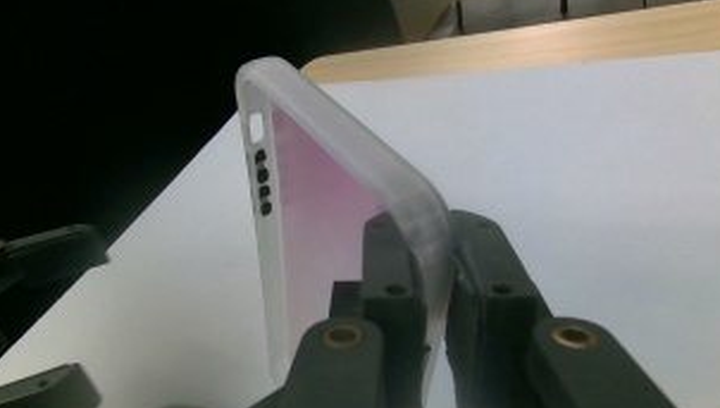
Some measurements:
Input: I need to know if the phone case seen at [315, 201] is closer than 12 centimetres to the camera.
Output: No
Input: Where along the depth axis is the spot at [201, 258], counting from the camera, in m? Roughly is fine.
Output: About 0.43 metres
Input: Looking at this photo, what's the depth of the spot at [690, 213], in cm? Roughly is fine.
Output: About 25 centimetres
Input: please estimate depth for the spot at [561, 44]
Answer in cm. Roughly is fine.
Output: About 44 centimetres
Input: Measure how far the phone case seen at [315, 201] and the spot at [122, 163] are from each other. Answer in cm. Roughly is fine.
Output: About 90 centimetres
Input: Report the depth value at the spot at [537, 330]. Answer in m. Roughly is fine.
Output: About 0.07 metres
